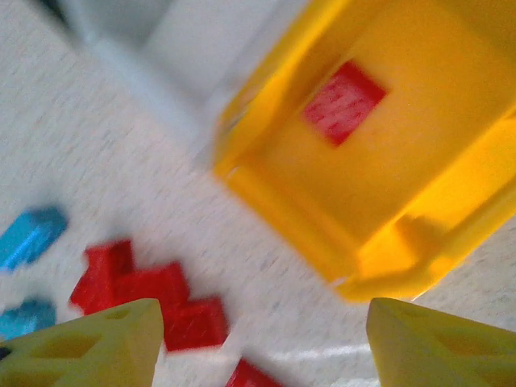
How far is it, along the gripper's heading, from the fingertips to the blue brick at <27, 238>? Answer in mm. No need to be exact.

141 mm.

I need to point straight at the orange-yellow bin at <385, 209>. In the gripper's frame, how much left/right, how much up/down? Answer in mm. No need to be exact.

81 mm to the right / 27 mm down.

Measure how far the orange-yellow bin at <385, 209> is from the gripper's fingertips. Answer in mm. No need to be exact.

143 mm.

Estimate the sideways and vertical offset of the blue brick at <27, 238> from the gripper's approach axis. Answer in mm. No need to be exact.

187 mm to the left / 68 mm down.

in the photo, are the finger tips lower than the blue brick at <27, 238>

Yes.

